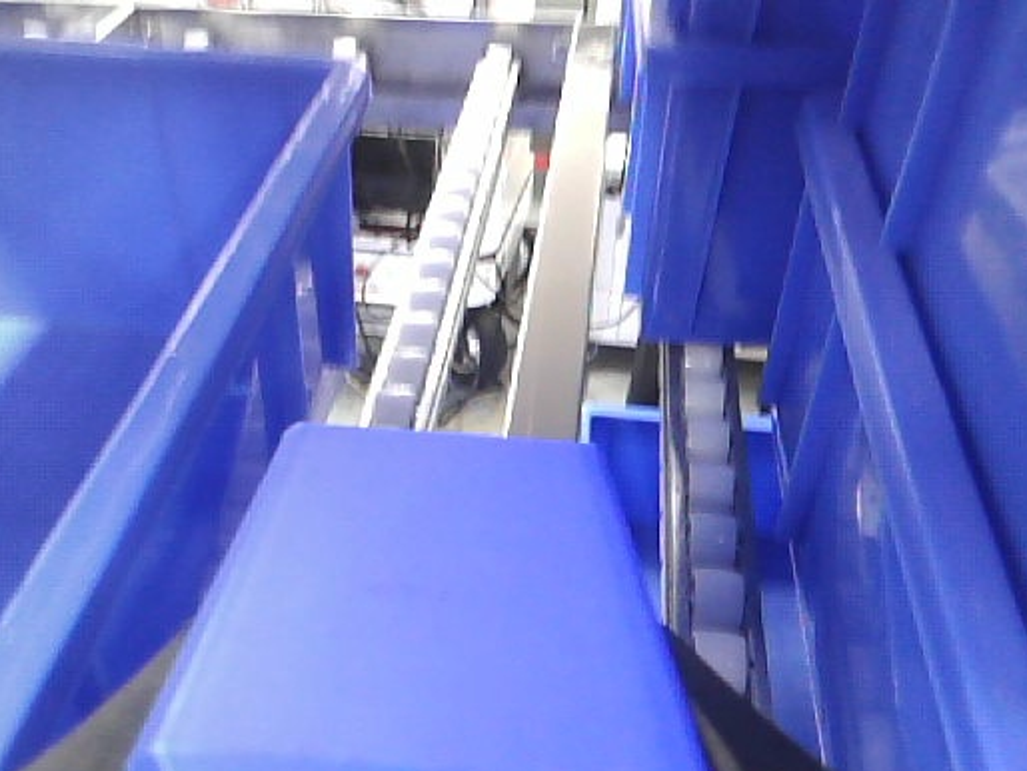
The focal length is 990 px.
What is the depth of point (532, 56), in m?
0.982
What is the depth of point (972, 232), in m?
0.299
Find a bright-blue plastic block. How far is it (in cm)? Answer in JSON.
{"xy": [422, 680], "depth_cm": 8.3}
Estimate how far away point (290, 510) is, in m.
0.107
